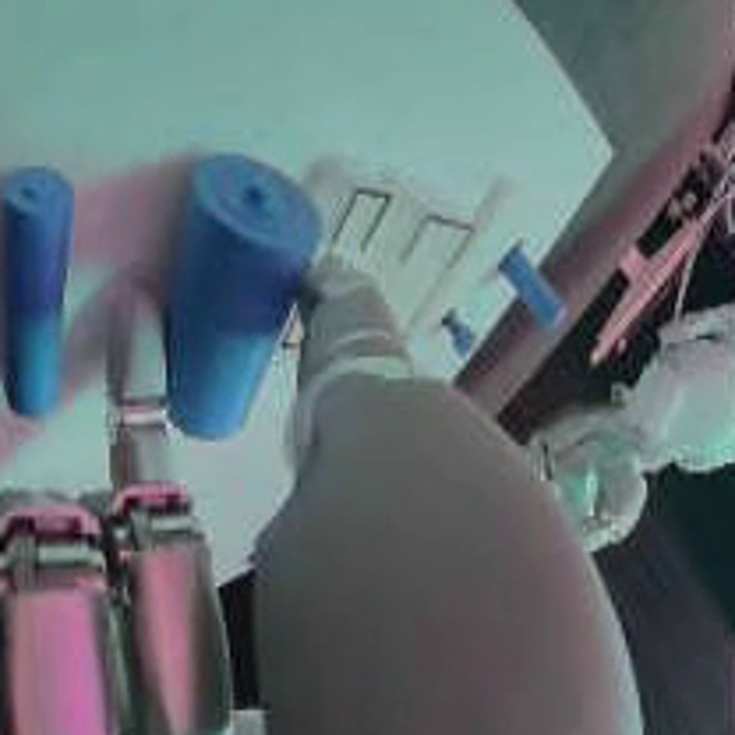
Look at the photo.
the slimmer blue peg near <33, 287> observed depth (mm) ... 77
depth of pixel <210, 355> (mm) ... 121
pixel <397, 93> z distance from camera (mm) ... 146
